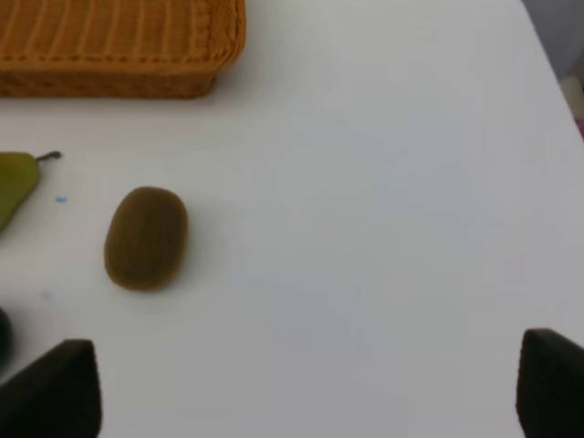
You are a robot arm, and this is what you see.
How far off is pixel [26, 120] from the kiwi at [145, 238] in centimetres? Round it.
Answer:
20 cm.
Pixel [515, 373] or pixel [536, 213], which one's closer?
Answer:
Pixel [515, 373].
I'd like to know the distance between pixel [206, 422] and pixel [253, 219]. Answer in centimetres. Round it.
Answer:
16 cm.
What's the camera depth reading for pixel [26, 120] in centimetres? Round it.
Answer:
50 cm.
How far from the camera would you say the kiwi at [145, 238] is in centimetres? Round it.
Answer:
39 cm.
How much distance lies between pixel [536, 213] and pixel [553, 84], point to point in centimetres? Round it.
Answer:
17 cm.
